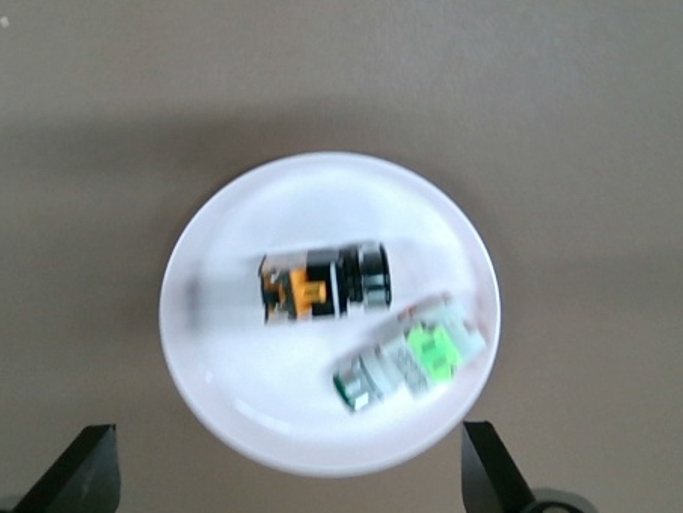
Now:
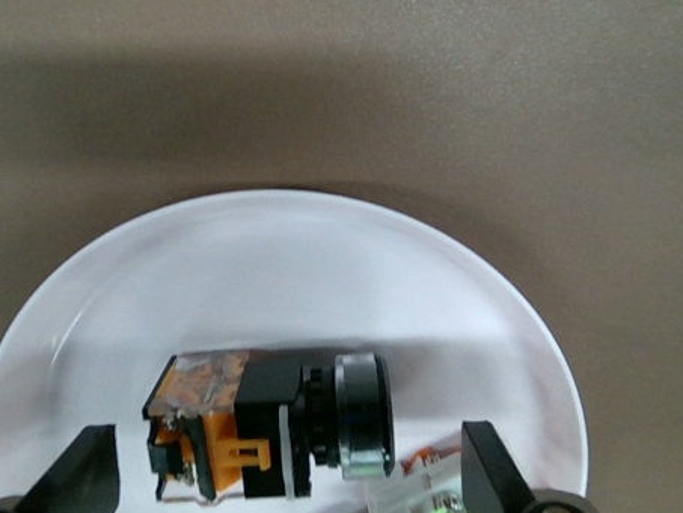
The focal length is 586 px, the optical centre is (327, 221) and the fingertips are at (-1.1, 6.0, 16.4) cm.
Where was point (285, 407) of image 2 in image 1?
[333, 263]
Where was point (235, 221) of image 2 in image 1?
[298, 174]
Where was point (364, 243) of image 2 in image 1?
[371, 184]
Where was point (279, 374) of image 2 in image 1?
[328, 251]
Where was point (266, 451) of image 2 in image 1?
[323, 290]
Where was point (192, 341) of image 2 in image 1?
[275, 246]
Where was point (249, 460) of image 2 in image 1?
[314, 297]
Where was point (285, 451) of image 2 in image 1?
[334, 289]
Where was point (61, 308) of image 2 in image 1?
[202, 231]
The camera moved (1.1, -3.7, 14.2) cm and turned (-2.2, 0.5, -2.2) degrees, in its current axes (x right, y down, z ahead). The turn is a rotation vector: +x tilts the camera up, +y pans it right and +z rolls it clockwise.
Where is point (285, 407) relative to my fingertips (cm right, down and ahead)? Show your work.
In image 1: (333, 263)
Lens distortion: small
With the camera's turn undone = (333, 263) rotated by (2.2, -0.5, 2.2) degrees = (327, 241)
Parallax in y = 241 - 407 = -166 px
Pixels from centre = 241 - 221 = 20 px
Depth = (focal length * move down - pixels from centre * move ahead) / parallax = (586 * (-3.7) - 20 * 14.2) / (-166) = (-2168.2 - 284) / (-166) = -2452.2 / (-166) = 14.8 cm
Right of the camera = (x - centre x) * depth / focal length = (285 - 327) * 14.8 / 586 = -1.1 cm
Down from the camera = (y - centre y) * depth / focal length = (407 - 221) * 14.8 / 586 = 4.7 cm
Offset = (right, down, depth) - fingertips = (-1.1, 4.7, 14.8) - (-1.1, 6.0, 16.4) = (0.0, -1.3, -1.6) cm
Between the fingers? maybe
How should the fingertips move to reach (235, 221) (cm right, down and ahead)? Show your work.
In image 1: (298, 174)
Lens distortion: small
With the camera's turn undone = (298, 174) rotated by (2.2, -0.5, 2.2) degrees = (295, 150)
Parallax in y = 150 - 221 = -71 px
Pixels from centre = 150 - 221 = -71 px
Depth = (focal length * move down - pixels from centre * move ahead) / parallax = (586 * (-3.7) - (-71) * 14.2) / (-71) = (-2168.2 - (-1008.2)) / (-71) = -1160 / (-71) = 16.3 cm
Right of the camera = (x - centre x) * depth / focal length = (235 - 327) * 16.3 / 586 = -2.6 cm
Down from the camera = (y - centre y) * depth / focal length = (221 - 221) * 16.3 / 586 = 0.0 cm
Offset = (right, down, depth) - fingertips = (-2.6, 0.0, 16.3) - (-1.1, 6.0, 16.4) = (-1.5, -6.0, -0.1) cm
Between the fingers? no
